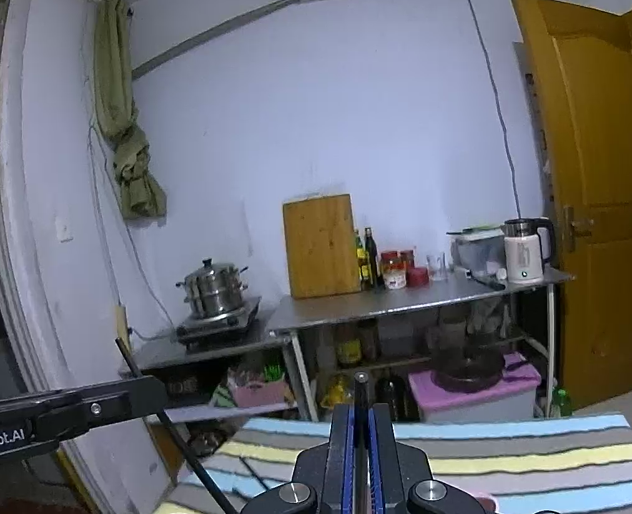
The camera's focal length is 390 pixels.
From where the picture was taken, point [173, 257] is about 1.8 metres away.
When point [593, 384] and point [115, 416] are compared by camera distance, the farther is point [593, 384].
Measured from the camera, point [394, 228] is 1.7 metres away.
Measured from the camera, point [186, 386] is 1.5 metres away.
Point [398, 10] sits 1.6 metres from the camera.
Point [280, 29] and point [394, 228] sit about 1.1 metres from each other.
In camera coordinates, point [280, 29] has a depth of 1.6 metres.
